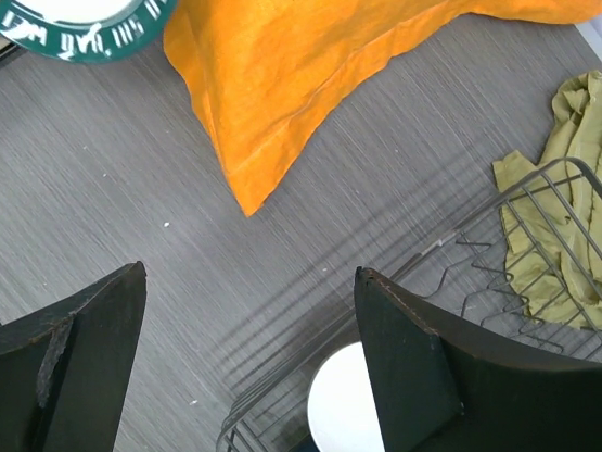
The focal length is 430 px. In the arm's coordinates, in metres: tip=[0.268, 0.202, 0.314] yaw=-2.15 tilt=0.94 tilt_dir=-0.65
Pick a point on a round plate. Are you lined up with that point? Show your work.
Round plate: pixel (94, 17)
Where the gripper would land if lowered vertically: (223, 258)
Gap right in the image ≈ -0.104 m
Gap up in the image ≈ 0.181 m
Image right, in the arm's axes = (cos(yaw), sin(yaw)) = (cos(-2.15), sin(-2.15)) = (-0.547, -0.837)
Image up, in the arm's axes = (-sin(yaw), cos(yaw)) = (0.837, -0.547)
Move = gap right · image right + gap up · image up = -0.104 · (-0.547, -0.837) + 0.181 · (0.837, -0.547) = (0.208, -0.012) m
Target = tip + move = (0.268, 0.202) + (0.208, -0.012) = (0.476, 0.190) m
Length of the move = √(0.208² + (-0.012)²) = 0.208 m
Lined up (within 0.02 m)? 0.208 ≥ 0.02, so no
